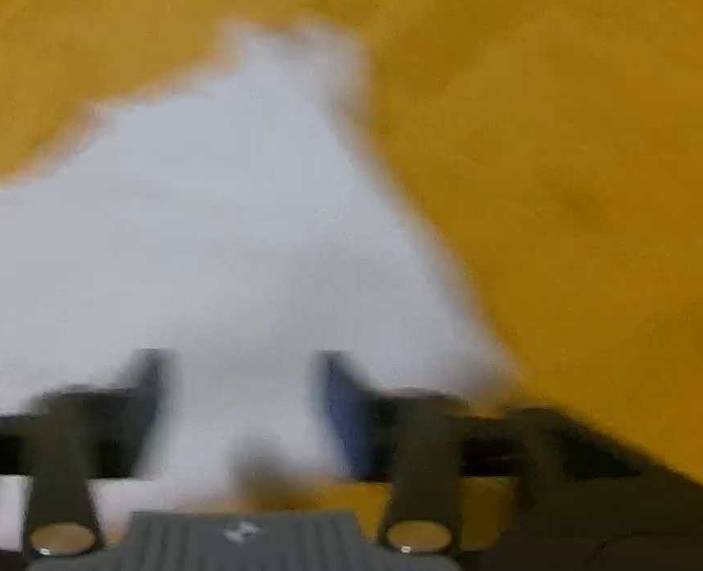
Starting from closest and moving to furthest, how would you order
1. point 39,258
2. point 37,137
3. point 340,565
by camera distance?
1. point 340,565
2. point 39,258
3. point 37,137

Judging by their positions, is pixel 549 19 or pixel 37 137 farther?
pixel 37 137

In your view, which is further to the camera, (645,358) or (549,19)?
(549,19)

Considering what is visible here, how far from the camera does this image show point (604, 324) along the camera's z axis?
0.163 m

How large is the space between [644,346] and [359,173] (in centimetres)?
13.6

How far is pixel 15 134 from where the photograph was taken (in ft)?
1.693

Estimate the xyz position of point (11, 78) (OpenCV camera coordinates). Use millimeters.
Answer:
(-413, -252, 636)

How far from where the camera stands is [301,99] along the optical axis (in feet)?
0.989

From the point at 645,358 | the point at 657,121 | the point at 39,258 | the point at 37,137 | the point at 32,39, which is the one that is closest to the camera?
the point at 645,358

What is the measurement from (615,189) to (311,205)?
11.9 cm

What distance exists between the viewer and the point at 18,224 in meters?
0.357

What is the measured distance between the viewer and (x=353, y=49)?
31.5cm

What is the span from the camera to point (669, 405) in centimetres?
14.2

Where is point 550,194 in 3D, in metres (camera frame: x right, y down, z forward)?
(0.068, -0.029, 0.199)

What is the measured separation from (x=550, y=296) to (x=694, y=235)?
5.0 centimetres

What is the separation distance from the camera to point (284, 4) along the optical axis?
0.403 m

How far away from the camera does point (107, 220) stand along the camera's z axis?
308 mm

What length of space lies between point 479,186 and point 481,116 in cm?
4.0

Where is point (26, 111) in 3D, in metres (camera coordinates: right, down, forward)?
(-0.325, -0.174, 0.537)

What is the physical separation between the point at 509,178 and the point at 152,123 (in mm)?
237

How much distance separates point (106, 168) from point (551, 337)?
282 mm

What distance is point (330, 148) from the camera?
0.264 m

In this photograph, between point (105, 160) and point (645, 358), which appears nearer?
point (645, 358)
